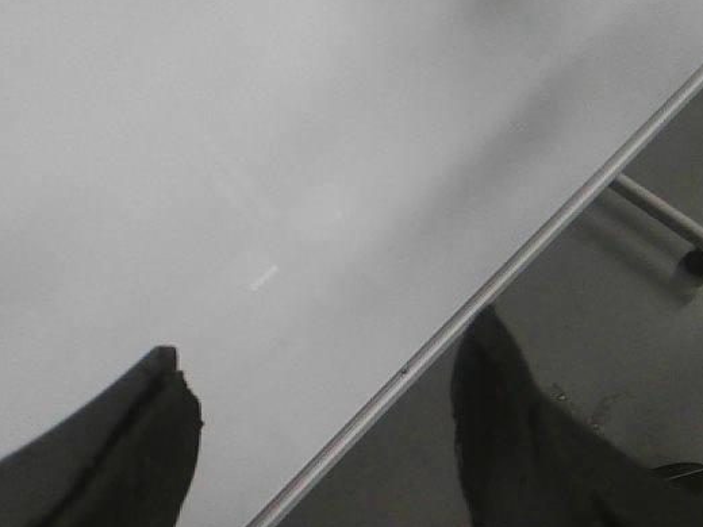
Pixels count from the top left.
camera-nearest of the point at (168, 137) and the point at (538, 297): The point at (168, 137)
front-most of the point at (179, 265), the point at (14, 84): The point at (14, 84)
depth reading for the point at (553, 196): 19 inches
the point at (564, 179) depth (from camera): 19 inches
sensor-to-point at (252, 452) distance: 16 inches
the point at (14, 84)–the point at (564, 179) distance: 14 inches
